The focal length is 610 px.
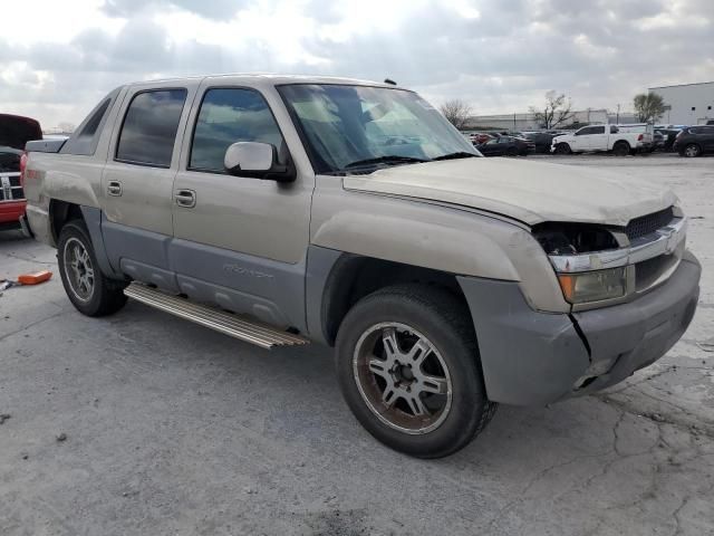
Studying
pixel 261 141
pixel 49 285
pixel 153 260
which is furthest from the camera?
pixel 49 285

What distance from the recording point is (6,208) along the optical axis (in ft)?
27.1

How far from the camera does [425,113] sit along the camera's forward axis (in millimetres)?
4137

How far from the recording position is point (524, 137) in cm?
3750

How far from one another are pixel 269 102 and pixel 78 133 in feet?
7.57

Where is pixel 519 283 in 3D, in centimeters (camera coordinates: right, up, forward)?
(65, -6, 245)

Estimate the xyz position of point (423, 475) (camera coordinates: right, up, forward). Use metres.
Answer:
(0.31, -0.98, 2.87)

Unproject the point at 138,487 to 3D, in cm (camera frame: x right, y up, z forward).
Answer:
(-100, -100, 279)

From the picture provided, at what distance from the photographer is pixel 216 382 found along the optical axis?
390 cm

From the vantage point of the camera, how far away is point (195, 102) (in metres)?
3.94

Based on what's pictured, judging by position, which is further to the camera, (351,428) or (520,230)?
(351,428)

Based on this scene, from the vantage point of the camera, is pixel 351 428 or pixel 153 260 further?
pixel 153 260

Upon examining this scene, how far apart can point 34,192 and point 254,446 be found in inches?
141

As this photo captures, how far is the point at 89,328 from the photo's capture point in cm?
496

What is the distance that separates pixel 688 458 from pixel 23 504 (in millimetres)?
3103

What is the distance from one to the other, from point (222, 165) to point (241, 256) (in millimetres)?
594

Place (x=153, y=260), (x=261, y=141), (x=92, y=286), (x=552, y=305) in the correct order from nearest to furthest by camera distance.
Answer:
(x=552, y=305) < (x=261, y=141) < (x=153, y=260) < (x=92, y=286)

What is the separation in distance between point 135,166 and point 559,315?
3.15 meters

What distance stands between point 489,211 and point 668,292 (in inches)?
38.6

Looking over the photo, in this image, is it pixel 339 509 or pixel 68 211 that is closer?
pixel 339 509

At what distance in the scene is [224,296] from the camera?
12.2 ft

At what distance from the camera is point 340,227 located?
2990 millimetres

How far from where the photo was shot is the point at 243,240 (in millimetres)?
3486
